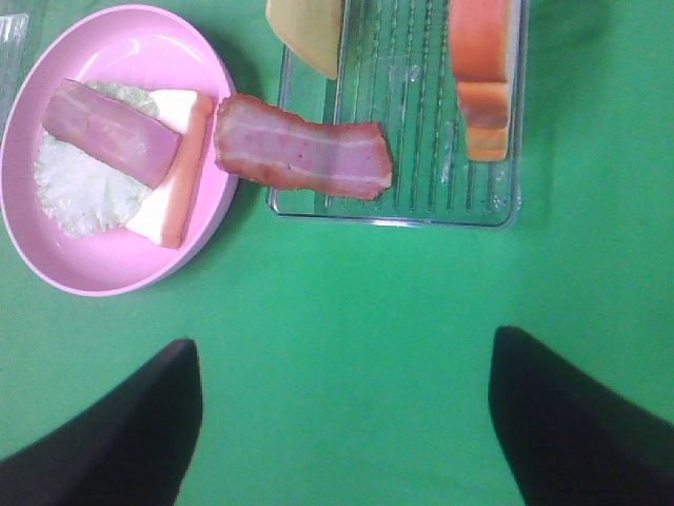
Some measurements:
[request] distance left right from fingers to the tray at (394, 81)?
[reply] 0.041 m right
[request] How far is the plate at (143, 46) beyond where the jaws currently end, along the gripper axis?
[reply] 0.327 m
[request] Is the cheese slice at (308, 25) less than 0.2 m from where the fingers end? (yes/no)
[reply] No
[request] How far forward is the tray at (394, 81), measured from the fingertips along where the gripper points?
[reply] 0.243 m
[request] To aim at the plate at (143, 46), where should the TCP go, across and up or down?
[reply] 0.139 m left and 0.061 m up
